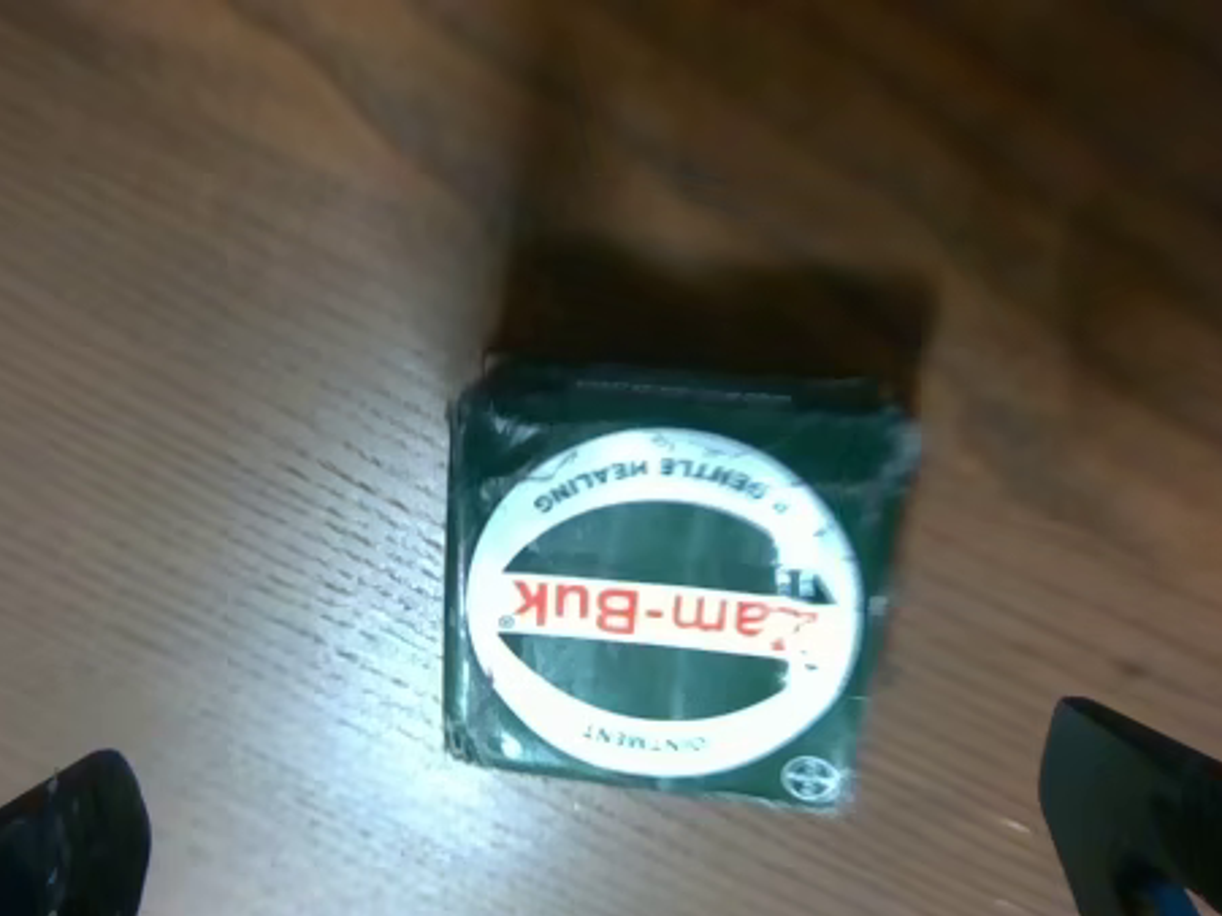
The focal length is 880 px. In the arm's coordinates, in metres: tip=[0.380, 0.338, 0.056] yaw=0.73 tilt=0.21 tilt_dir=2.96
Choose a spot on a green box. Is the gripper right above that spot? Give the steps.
Green box: pixel (673, 500)
Spot straight below the gripper: (598, 655)
Gap right in the image ≈ 0.010 m
Gap up in the image ≈ 0.025 m
Image right, in the arm's axes = (cos(yaw), sin(yaw)) = (cos(0.73), sin(0.73)) = (0.745, 0.667)
Image up, in the arm's axes = (-sin(yaw), cos(yaw)) = (-0.667, 0.745)
Move = gap right × image right + gap up × image up = 0.010 × (0.745, 0.667) + 0.025 × (-0.667, 0.745) = (-0.009, 0.025) m
New position = tip + move = (0.380, 0.338) + (-0.009, 0.025) = (0.371, 0.363) m
Length of the move = √((-0.009)² + 0.025²) = 0.027 m
Lined up (within 0.02 m)? 0.027 ≥ 0.02, so no
